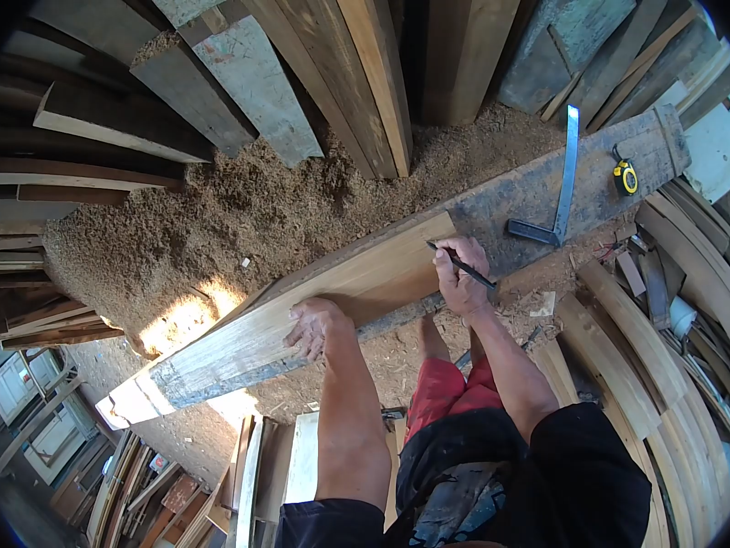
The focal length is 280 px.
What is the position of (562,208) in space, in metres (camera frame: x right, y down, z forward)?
(0.389, -0.131, 0.443)

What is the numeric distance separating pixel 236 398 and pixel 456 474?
5.696ft

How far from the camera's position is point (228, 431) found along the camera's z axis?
5.839 ft

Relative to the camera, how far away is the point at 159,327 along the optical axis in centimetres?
104.2

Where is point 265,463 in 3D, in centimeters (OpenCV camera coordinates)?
(-65.5, 123.4, 145.0)

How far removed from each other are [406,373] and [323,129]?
44.77 inches

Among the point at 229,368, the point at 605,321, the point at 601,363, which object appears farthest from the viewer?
the point at 605,321

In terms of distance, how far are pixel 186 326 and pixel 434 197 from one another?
115.5 cm

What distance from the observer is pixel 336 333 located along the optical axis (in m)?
0.443

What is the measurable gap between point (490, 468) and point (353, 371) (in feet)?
0.859

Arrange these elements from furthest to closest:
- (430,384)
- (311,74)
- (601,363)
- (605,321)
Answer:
(605,321) > (601,363) > (430,384) > (311,74)

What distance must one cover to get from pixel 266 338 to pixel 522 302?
3.588ft

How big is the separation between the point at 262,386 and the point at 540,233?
165.6 cm

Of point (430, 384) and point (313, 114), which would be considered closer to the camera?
point (313, 114)

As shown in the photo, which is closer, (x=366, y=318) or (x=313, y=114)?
(x=366, y=318)

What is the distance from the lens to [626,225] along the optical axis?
901mm

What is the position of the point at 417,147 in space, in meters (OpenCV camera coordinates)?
(0.171, -0.415, 0.843)

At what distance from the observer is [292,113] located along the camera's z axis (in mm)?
595

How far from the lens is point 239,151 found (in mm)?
767

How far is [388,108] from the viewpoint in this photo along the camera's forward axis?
0.493 m

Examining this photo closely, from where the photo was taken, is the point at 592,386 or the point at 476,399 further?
the point at 592,386

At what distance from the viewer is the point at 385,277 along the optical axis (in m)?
0.492

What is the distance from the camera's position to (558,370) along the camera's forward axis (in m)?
1.066
